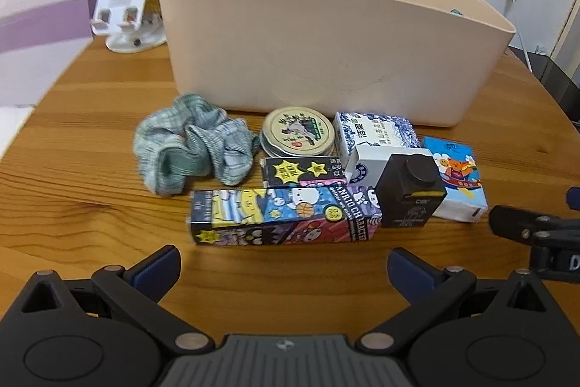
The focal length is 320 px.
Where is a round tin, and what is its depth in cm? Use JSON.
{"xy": [298, 130], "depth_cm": 22.1}
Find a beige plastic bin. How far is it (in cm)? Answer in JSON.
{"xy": [327, 50], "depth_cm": 20.3}
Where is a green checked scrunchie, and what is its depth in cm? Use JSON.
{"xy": [192, 147], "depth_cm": 18.6}
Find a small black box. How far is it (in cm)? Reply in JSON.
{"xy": [410, 192], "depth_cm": 17.2}
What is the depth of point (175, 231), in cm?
18.5
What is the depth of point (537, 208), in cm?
22.4
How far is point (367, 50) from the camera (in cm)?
20.3
